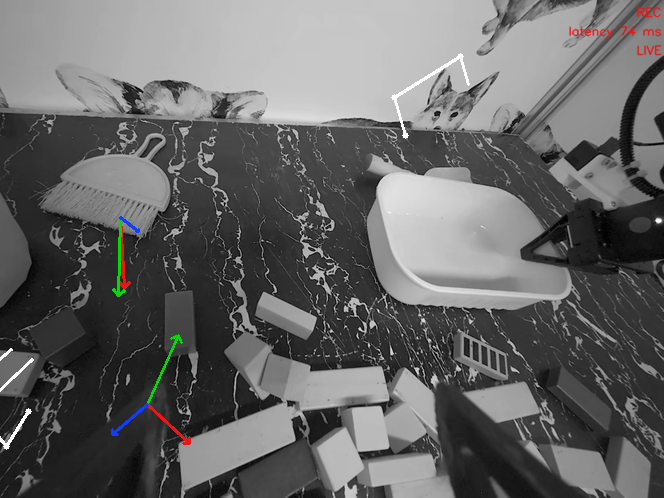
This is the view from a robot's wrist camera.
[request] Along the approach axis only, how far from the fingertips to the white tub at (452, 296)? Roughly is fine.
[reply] 0.18 m
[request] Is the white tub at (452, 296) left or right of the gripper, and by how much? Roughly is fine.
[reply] Right 0.16 m
